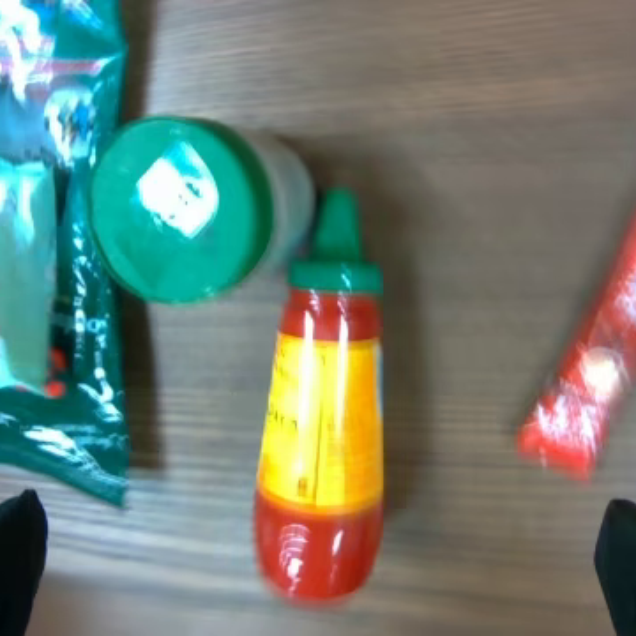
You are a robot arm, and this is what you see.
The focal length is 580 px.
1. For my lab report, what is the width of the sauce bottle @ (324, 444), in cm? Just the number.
4.7
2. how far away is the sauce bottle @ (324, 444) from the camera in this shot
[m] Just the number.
0.233
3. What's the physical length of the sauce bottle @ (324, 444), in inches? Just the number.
7.0
